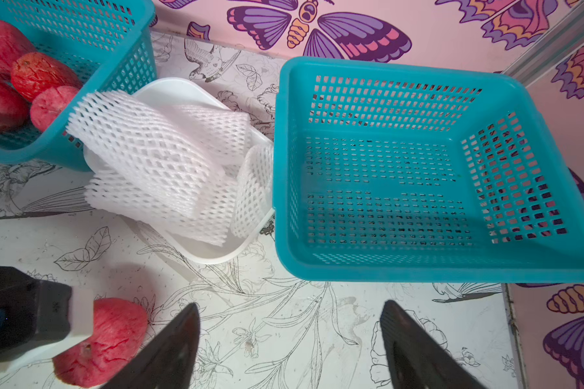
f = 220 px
Does the TCP fall short of the empty teal basket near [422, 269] after 0.06 m along its heading?
=> yep
how much distance between gripper fingers and the white tub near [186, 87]
Answer in a sentence.
=> Measured from the fingertips, the white tub is 0.326 m away.
L/R offset to the empty teal basket from the tips? Answer in a sentence.
=> To line the gripper up with the empty teal basket, it needs to move 0.123 m to the right.
